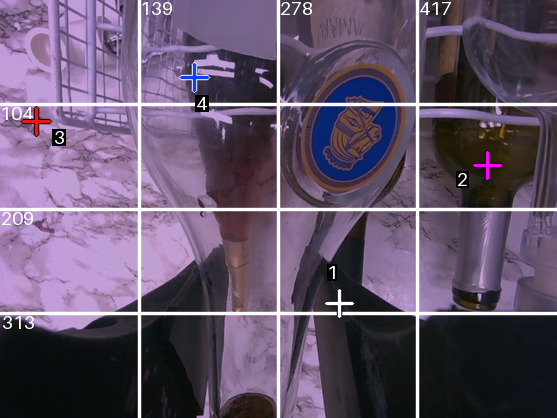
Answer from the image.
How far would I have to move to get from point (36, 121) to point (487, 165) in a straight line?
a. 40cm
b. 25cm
a
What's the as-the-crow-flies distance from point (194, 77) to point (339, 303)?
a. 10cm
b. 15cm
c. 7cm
c
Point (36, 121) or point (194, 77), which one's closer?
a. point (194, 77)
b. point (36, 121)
a
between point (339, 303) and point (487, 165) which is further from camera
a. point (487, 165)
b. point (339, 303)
a
